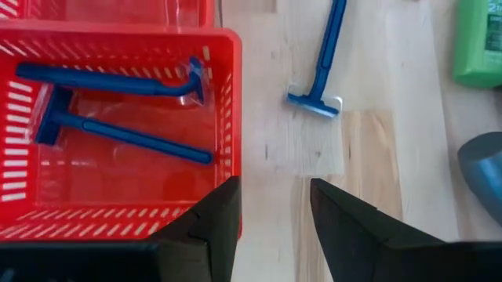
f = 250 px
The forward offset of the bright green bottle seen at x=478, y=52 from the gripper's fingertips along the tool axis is 10.0 centimeters.
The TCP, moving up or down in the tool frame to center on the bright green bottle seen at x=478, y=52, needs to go 5.6 centimeters up.
